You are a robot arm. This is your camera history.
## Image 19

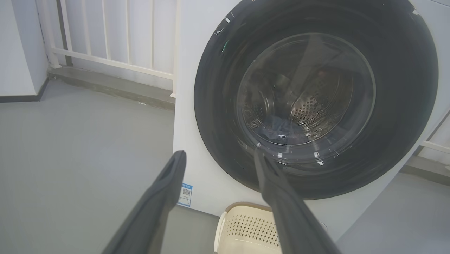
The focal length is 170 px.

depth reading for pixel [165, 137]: 0.969 metres
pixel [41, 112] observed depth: 0.976 metres
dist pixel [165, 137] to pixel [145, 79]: 0.578 metres
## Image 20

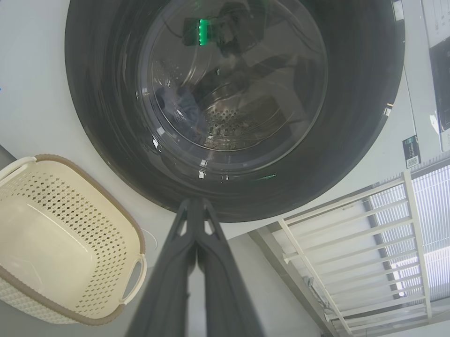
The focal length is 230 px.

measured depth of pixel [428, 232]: 1.579 metres
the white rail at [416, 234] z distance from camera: 1.534 metres
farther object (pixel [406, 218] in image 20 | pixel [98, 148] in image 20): pixel [406, 218] in image 20
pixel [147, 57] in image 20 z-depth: 0.341 metres
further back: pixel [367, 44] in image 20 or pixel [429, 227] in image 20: pixel [429, 227] in image 20
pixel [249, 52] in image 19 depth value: 0.344 metres
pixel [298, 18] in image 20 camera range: 0.314 metres
